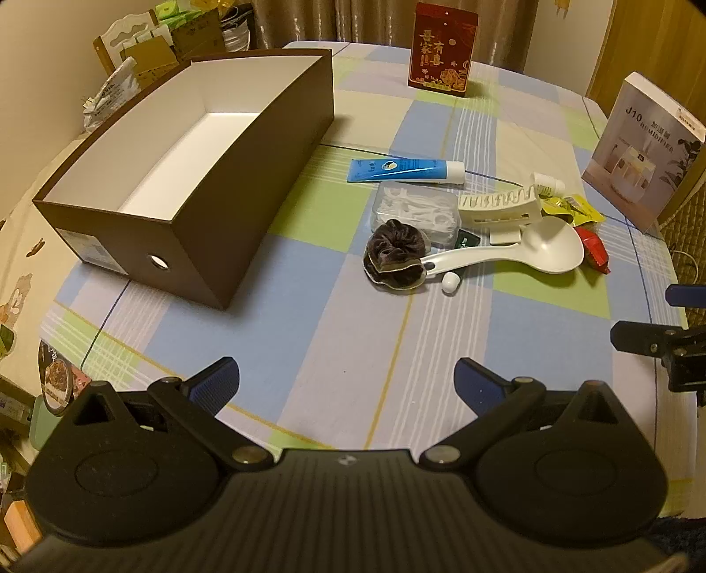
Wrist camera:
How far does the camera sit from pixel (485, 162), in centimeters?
The depth is 39.9 centimeters.
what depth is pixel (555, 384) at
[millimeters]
Roughly 239 millimeters.
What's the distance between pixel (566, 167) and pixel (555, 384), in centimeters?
It comes to 34.9 centimeters.
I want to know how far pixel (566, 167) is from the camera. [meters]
About 0.402 meters.
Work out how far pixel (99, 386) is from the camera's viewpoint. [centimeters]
7.5 centimeters or so.
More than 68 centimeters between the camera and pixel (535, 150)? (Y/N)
N.
